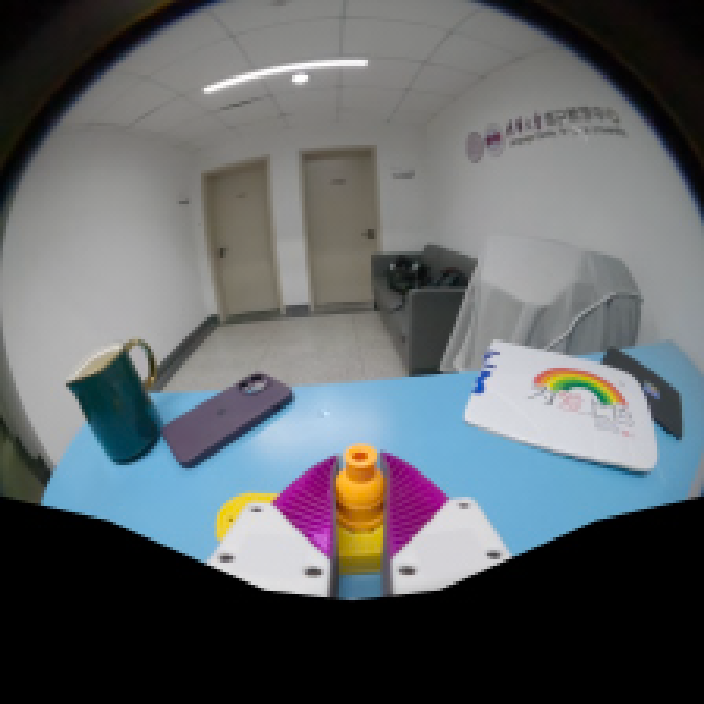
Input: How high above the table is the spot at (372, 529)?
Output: Around 3.5cm
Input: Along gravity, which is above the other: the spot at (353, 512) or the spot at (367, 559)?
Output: The spot at (353, 512)
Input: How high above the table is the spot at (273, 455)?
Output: Around 0.0cm
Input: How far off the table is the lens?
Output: Around 19.8cm
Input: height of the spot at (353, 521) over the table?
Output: Around 4.4cm
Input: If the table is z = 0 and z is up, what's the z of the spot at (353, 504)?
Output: Around 6.2cm
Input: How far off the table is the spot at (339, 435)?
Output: Around 0.0cm
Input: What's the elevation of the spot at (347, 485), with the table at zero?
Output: Around 7.3cm
